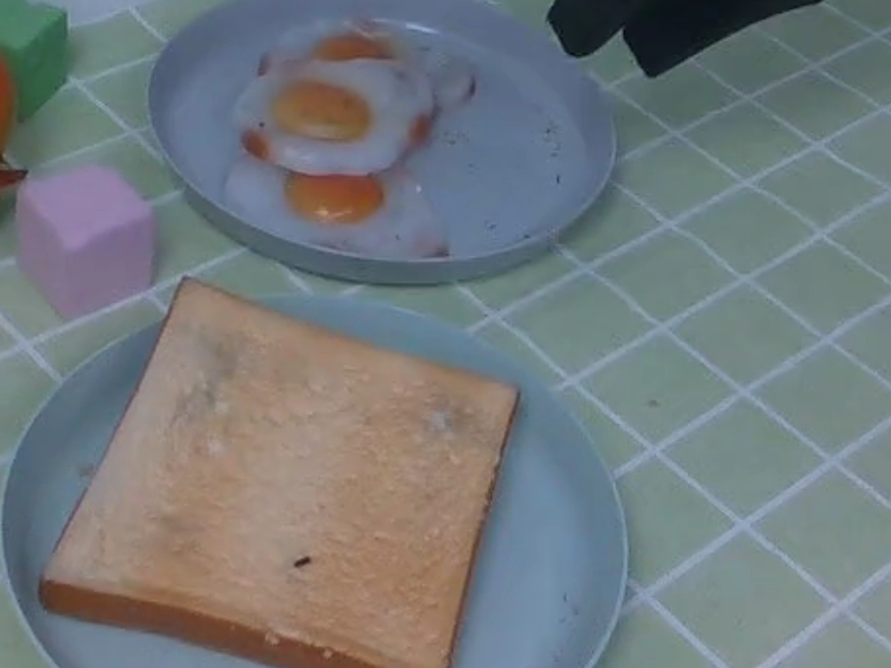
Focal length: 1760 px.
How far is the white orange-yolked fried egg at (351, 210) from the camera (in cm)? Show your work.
True size ≈ 8.5 cm
Endpoints: (226, 200), (438, 218)
Size in pixels = √((438 - 226)² + (218 - 200)²) = 213 px
Distance = focal length × true size / size in pixels = 1760 × 8.5 / 213 = 70.2 cm
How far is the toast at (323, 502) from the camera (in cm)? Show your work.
True size ≈ 11.3 cm
Endpoints: (111, 443), (478, 545)
Size in pixels = √((478 - 111)² + (545 - 443)²) = 381 px
Distance = focal length × true size / size in pixels = 1760 × 11.3 / 381 = 52.2 cm
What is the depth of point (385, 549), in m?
0.518
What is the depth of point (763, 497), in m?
0.612
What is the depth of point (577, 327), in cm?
67.5
